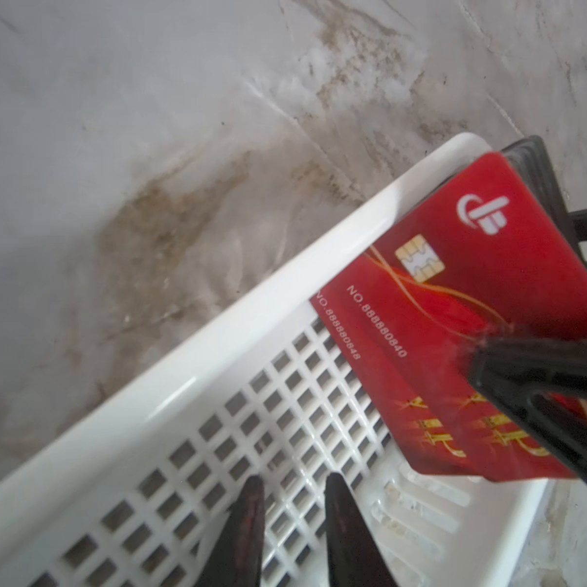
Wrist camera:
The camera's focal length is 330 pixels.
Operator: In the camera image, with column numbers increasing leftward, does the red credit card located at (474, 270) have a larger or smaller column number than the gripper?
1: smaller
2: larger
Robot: 1
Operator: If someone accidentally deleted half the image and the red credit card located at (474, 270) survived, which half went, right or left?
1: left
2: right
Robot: 1
